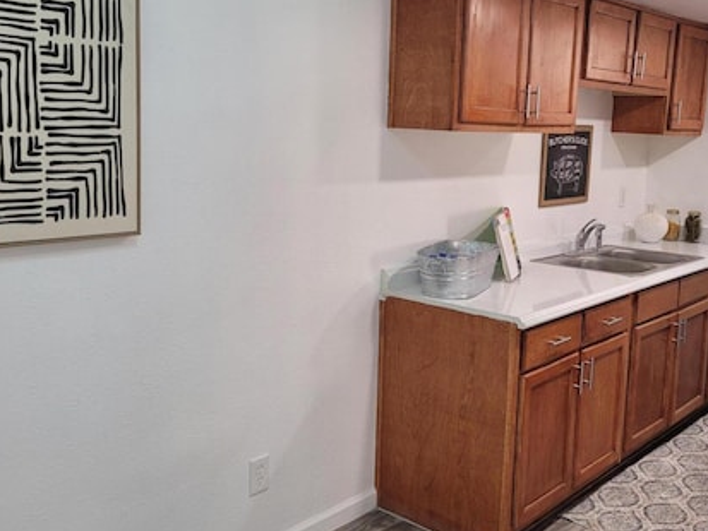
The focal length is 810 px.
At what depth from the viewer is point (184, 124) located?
91.5 inches

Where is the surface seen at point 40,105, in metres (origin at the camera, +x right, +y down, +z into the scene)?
(-0.75, -0.38, 1.99)

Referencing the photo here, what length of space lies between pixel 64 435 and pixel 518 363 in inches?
55.9

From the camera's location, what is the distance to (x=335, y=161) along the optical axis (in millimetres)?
2793

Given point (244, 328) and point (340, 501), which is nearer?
point (244, 328)

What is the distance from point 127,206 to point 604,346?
6.22ft

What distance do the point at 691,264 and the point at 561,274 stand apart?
2.61 ft

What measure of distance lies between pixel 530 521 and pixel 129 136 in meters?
1.92

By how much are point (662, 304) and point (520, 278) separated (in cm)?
71

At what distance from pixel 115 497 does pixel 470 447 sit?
1200 millimetres

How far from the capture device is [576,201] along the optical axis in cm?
413

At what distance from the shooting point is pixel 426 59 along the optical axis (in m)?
2.82

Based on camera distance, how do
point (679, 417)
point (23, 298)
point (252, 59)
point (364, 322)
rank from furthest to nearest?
point (679, 417)
point (364, 322)
point (252, 59)
point (23, 298)

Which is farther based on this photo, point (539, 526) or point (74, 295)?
point (539, 526)

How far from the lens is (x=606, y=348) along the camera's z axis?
314 centimetres

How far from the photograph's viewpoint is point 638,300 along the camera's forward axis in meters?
3.33

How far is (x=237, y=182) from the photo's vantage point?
249 cm

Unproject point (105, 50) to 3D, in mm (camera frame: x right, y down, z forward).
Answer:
(-629, -547, 2092)

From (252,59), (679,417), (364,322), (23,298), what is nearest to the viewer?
(23,298)

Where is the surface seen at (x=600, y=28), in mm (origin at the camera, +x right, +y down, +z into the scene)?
(1055, -1015, 3385)

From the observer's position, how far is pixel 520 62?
2980 mm

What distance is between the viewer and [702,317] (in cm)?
393
